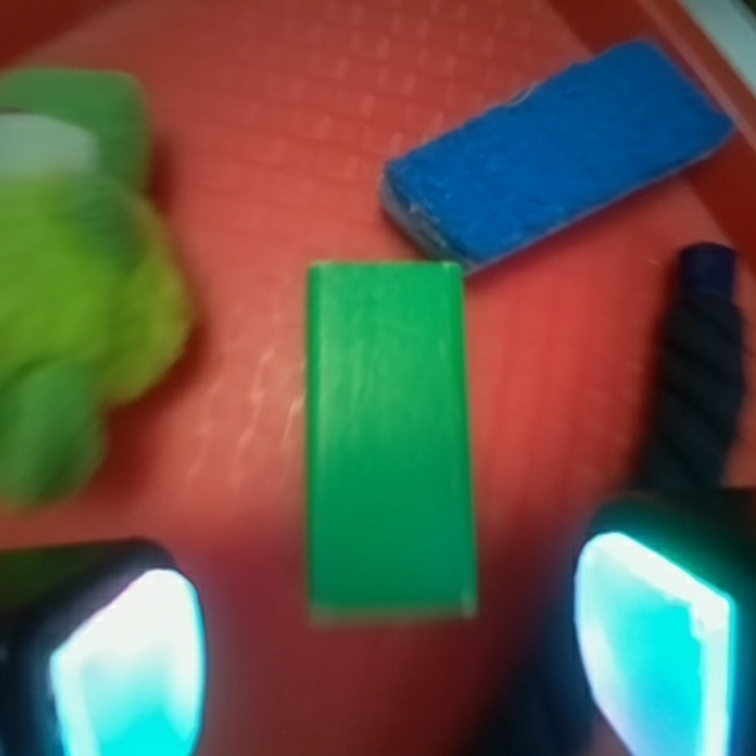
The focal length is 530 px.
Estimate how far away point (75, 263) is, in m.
0.08
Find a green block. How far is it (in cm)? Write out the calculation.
Position in the image: (389, 438)
Edges: (392, 262), (392, 620)
Apparent span = 620 - 262 = 358 px
True span: about 6.2 cm
Depth = focal length * true span / apparent span = 530 * 6.2 / 358 = 9.2 cm
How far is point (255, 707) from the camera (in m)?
0.10
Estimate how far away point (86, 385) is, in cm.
7.7
